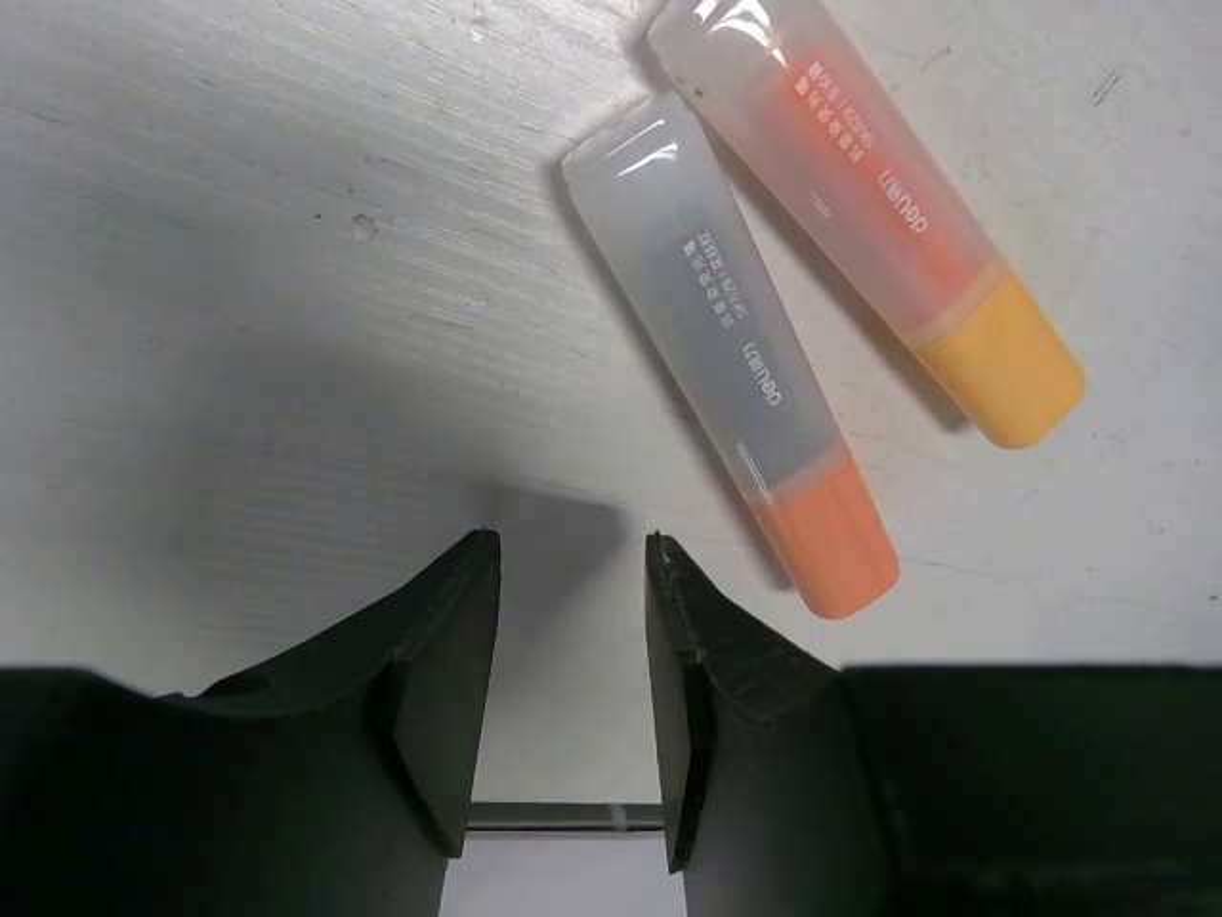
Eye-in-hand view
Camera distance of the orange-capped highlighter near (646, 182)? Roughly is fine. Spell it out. One hundred eighteen millimetres
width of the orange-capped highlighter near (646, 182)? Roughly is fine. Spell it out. Twenty-two millimetres
